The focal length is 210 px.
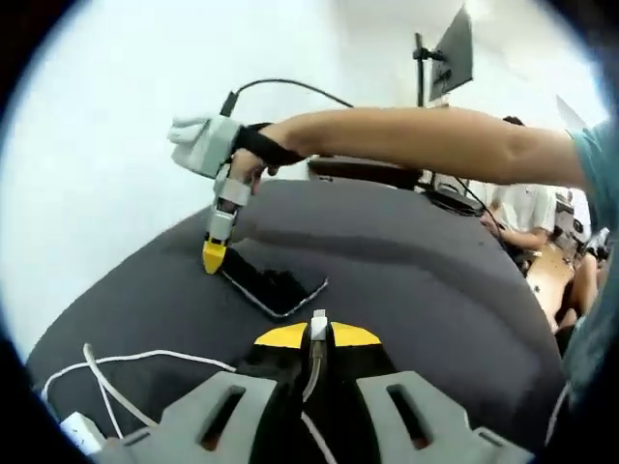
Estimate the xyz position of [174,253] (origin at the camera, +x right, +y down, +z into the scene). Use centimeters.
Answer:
(-23.0, 3.4, 28.2)

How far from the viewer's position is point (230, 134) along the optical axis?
17.2 cm

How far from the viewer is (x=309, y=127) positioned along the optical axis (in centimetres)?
18.6

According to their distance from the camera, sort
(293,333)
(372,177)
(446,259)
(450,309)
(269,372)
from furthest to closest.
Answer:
(372,177) → (446,259) → (450,309) → (293,333) → (269,372)

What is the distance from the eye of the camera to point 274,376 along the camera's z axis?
0.06m

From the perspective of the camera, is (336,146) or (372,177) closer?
(336,146)

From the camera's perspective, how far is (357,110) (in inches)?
6.84

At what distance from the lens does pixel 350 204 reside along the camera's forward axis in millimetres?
471

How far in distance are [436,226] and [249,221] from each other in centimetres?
38.0

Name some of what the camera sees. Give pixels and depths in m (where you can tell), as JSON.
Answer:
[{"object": "dark bench", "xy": [406, 280], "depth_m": 0.233}, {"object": "power strip", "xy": [79, 431]}, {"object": "stand", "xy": [449, 53]}, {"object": "charging cable", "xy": [143, 357]}]

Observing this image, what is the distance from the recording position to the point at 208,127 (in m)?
0.16

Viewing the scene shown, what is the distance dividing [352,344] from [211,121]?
8.41 inches

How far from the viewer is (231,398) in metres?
0.05

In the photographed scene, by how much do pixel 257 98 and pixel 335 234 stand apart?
555mm

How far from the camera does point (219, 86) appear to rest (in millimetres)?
392

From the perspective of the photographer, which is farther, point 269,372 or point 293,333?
point 293,333

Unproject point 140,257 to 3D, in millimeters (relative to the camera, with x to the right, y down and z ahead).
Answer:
(-306, 43, 265)

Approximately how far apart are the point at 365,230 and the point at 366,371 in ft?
0.99
